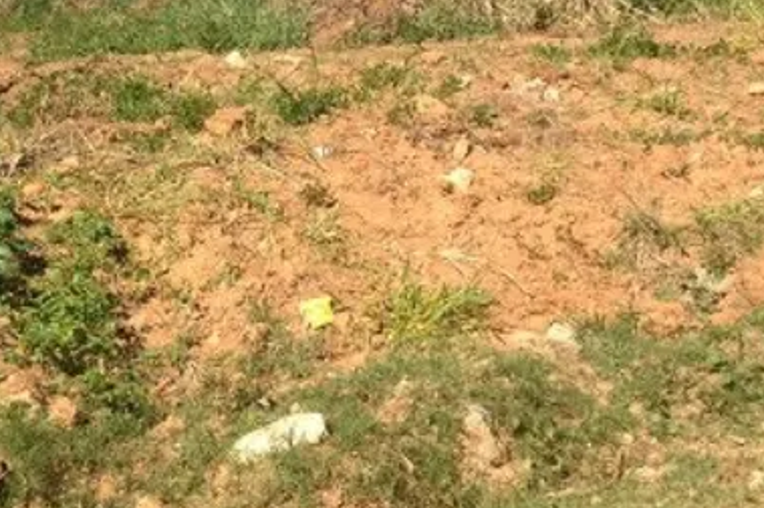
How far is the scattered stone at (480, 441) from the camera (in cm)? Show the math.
Opposite edges: (471, 403), (488, 471)
Physical size ≈ 21.6 cm
Size in the image = sqrt((488 - 471)^2 + (471 - 403)^2) = 70 px
Focal length ≈ 1490 px
Depth = focal length * physical size / size in the image = 1490 * 21.6 / 70 = 459.8 cm
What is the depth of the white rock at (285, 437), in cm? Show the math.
Opposite edges: (230, 449), (326, 423)
Physical size ≈ 30.1 cm
Size in the image = sqrt((326 - 230)^2 + (449 - 423)^2) = 99 px
Depth = focal length * physical size / size in the image = 1490 * 30.1 / 99 = 453.0 cm
